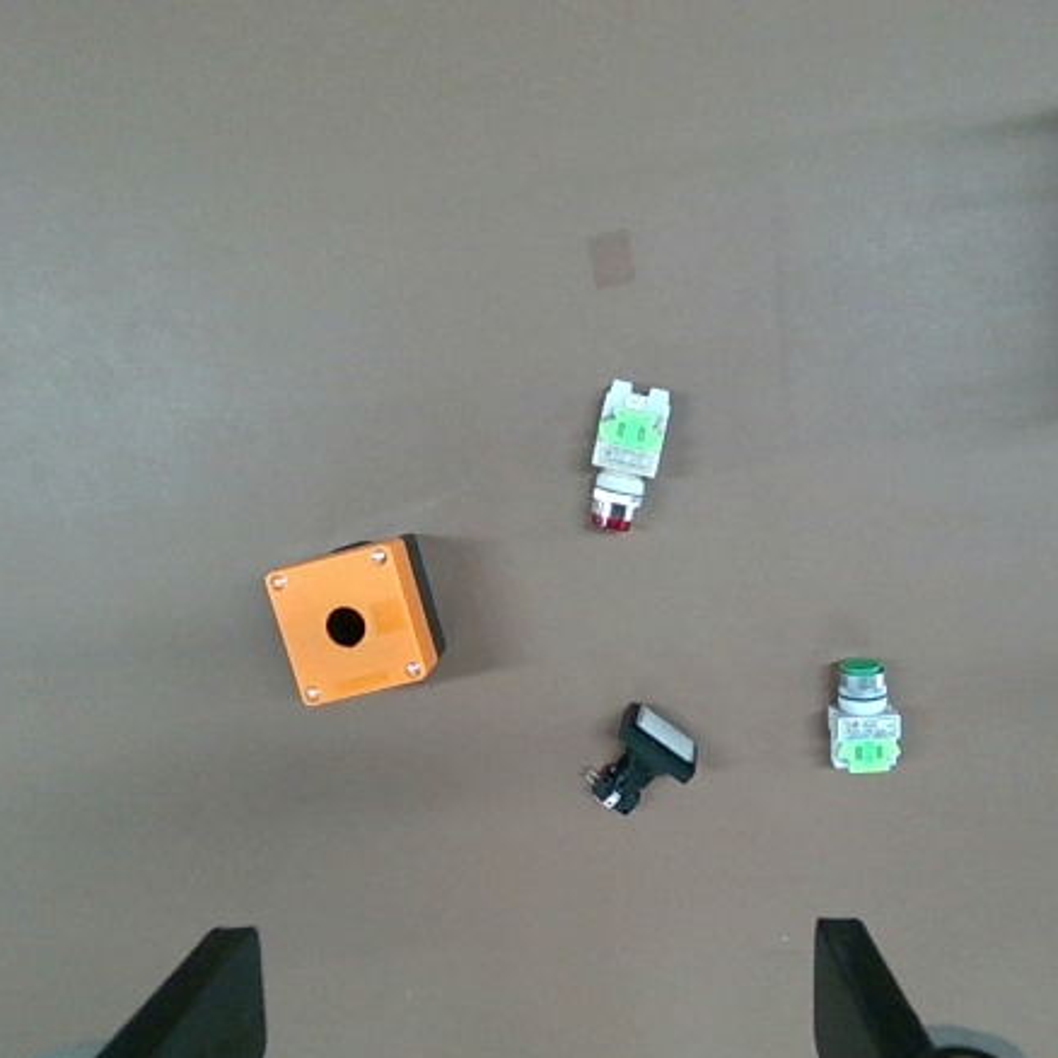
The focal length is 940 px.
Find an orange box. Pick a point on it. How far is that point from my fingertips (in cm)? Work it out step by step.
Where the fingertips would meet: pixel (545, 944), depth ≈ 16.4 cm
Orange box: pixel (358, 621), depth ≈ 51.6 cm
Forward = object depth - fingertip depth = 51.6 - 16.4 = 35.2 cm
Right of the fingertips ≈ -12.5 cm
Down from the fingertips ≈ -4.5 cm
Distance = √(forward² + right² + down²) = √(35.2² + (-12.5)² + (-4.5)²) = 37.6 cm
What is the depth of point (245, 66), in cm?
51.7
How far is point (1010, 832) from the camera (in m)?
0.59
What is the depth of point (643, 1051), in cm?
61.8
